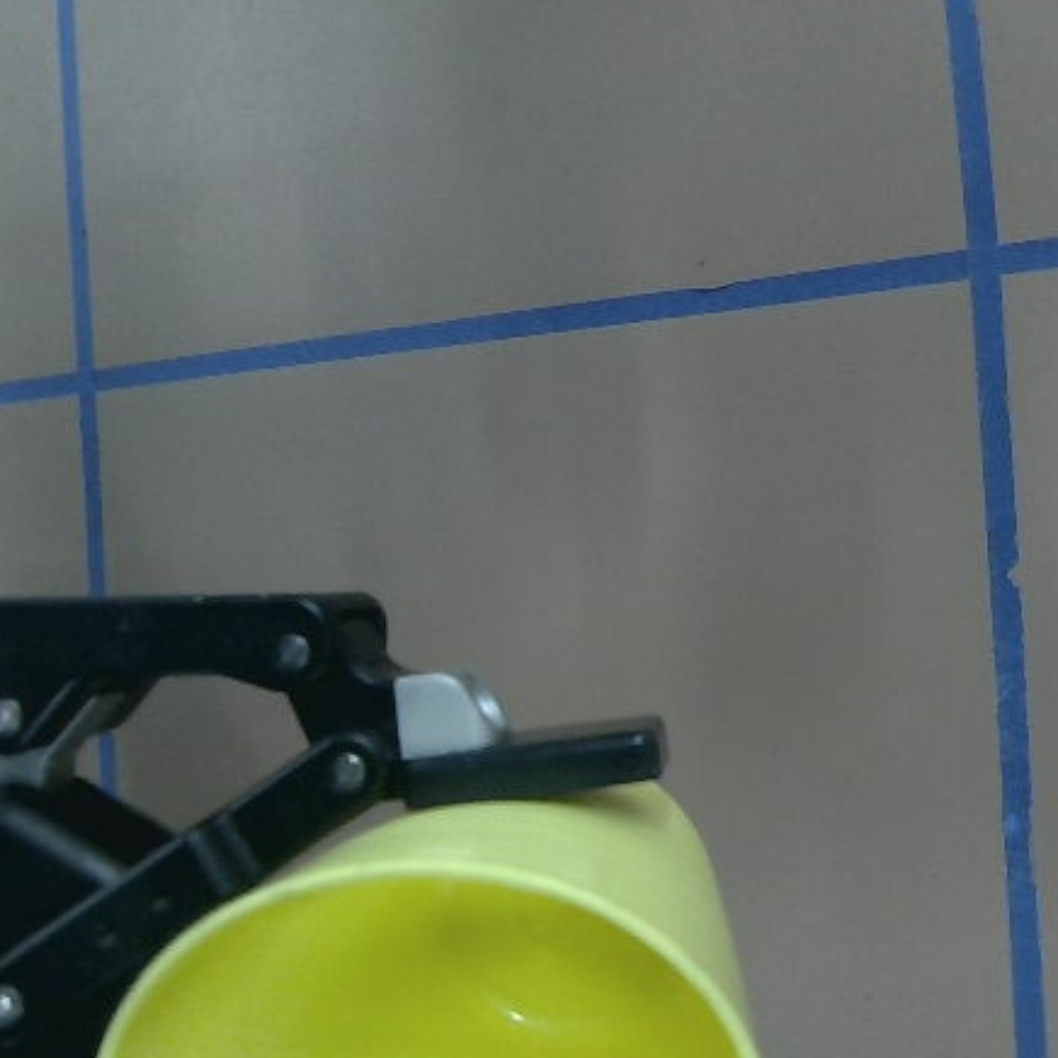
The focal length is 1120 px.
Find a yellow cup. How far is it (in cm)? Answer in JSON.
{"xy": [486, 940], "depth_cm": 19.4}
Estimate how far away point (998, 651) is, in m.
0.365
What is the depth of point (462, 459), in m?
0.433
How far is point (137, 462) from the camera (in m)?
0.489
